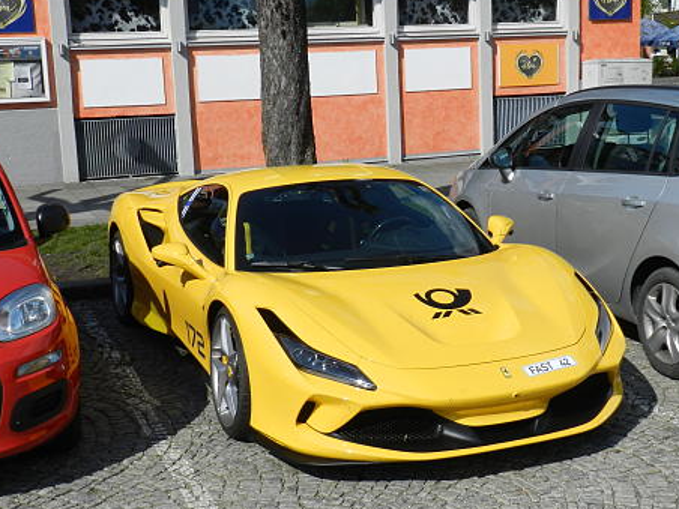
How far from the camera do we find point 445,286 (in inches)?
200

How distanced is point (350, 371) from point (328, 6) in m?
12.7

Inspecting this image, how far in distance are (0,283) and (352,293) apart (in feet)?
5.23

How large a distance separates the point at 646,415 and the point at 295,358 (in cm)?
197

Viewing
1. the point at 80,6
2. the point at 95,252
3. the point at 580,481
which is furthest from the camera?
the point at 80,6

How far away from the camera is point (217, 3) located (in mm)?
15718

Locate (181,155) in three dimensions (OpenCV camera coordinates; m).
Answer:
(-2.33, -1.46, 15.65)

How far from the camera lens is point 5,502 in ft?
15.0

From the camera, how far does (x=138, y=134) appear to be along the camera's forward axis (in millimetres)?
15384

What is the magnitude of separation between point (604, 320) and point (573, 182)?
1.86m

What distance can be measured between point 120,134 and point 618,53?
28.1ft

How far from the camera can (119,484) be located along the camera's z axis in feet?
15.5

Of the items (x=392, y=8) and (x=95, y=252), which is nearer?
(x=95, y=252)

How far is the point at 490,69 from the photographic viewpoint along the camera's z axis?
17.0 meters

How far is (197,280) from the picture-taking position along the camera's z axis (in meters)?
5.66

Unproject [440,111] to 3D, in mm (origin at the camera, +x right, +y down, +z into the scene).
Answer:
(1633, -2297, 16956)

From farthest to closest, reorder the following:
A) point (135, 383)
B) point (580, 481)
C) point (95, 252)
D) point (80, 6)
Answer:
1. point (80, 6)
2. point (95, 252)
3. point (135, 383)
4. point (580, 481)

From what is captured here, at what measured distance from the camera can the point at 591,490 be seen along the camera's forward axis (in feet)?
14.5

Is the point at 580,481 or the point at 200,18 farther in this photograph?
the point at 200,18

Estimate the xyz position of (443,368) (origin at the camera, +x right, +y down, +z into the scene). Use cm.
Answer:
(44, 48, 444)

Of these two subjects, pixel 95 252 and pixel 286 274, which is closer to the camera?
pixel 286 274

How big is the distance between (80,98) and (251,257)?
1034 centimetres

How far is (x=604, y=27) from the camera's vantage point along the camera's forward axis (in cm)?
1780
